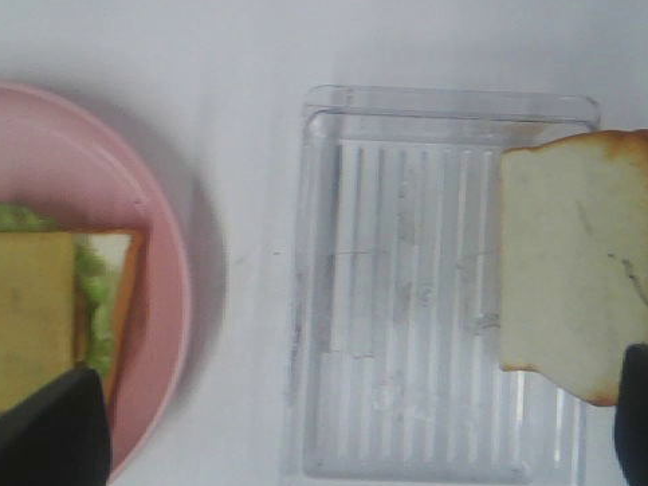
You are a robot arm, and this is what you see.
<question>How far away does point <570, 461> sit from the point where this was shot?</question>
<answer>About 337 mm.</answer>
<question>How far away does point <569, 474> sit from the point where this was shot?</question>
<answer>About 337 mm.</answer>
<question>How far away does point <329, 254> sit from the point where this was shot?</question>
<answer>About 342 mm.</answer>
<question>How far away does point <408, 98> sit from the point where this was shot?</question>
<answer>About 341 mm.</answer>
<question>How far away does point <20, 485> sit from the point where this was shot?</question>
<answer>About 94 mm.</answer>
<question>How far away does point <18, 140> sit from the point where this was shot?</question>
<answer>About 339 mm.</answer>
